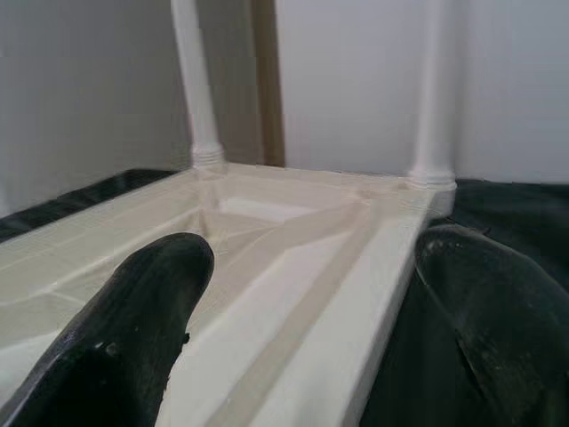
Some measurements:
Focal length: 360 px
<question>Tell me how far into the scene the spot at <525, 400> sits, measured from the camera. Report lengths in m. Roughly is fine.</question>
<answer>0.06</answer>
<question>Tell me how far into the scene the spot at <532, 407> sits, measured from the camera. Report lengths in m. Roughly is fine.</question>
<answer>0.06</answer>
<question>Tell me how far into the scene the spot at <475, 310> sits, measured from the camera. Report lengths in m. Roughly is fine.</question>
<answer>0.08</answer>
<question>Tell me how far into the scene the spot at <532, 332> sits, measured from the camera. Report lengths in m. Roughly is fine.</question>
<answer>0.06</answer>
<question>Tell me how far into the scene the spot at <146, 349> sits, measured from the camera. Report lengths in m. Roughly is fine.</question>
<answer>0.07</answer>
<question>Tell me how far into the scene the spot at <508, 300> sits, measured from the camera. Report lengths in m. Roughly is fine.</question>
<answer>0.07</answer>
